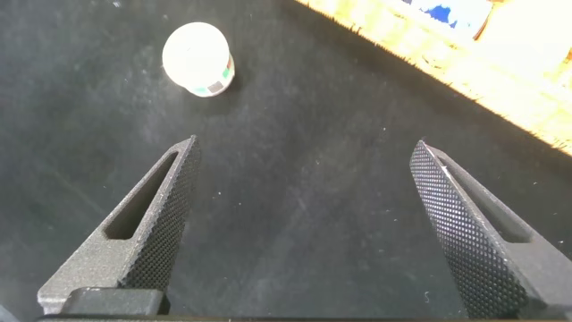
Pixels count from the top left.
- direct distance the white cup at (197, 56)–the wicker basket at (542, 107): 12.3 inches
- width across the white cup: 2.9 inches
